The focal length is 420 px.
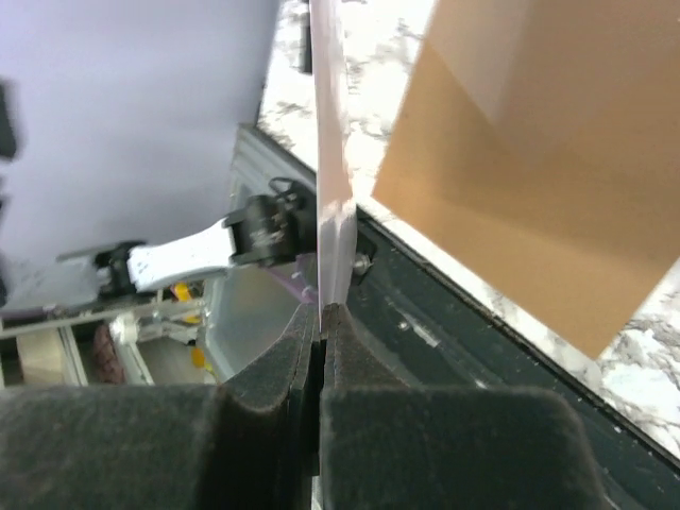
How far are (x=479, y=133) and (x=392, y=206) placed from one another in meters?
0.138

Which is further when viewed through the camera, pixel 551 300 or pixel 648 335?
pixel 551 300

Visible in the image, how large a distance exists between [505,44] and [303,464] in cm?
41.9

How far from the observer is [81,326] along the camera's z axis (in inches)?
110.42

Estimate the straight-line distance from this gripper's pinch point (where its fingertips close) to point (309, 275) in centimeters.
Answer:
50.8

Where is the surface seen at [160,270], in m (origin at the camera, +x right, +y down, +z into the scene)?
(-0.257, 0.018, 0.588)

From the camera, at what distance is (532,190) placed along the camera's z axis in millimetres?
377

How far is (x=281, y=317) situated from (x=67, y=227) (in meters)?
0.380

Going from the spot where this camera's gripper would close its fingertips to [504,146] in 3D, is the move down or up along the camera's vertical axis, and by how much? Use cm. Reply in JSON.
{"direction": "up", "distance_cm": 12.5}

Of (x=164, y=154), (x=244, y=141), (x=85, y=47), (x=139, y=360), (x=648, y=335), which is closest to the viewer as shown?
(x=648, y=335)

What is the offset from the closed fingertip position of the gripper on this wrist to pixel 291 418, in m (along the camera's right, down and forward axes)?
(0.000, 0.000, -0.098)

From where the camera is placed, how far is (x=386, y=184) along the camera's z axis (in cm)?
51.3

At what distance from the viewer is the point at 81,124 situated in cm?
60.5

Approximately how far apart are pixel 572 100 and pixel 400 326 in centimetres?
30.8

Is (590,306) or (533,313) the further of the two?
(533,313)

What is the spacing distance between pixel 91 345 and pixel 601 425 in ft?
10.245

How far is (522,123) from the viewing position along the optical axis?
1.235ft

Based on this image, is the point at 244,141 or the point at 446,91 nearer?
the point at 446,91

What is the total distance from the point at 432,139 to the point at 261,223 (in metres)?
0.221

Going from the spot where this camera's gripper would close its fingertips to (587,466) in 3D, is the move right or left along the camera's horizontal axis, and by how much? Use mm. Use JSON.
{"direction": "right", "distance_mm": 24}

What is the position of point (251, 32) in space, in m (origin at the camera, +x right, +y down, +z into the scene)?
(-0.148, -0.363, 0.667)

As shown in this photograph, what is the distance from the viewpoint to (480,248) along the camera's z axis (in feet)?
1.398

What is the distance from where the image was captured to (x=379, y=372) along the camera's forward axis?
8.4 centimetres

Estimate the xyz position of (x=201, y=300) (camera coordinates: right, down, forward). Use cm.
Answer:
(-34.3, 10.3, 100.8)

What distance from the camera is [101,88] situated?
59.3cm

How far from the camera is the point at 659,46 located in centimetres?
29.3

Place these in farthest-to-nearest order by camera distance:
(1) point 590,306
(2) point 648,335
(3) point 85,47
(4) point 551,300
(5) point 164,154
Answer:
(5) point 164,154 → (3) point 85,47 → (4) point 551,300 → (1) point 590,306 → (2) point 648,335
